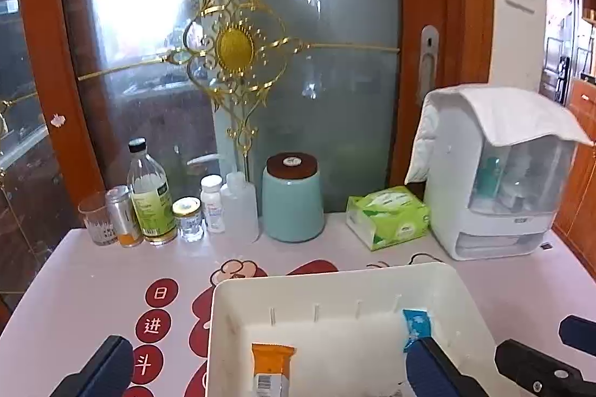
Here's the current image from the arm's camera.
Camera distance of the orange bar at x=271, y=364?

387 mm.

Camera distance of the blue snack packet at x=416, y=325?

412 mm.

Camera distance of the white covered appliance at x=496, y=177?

440 mm.

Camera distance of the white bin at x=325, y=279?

409 mm.

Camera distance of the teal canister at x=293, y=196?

539 mm.

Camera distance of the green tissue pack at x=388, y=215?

542 mm.

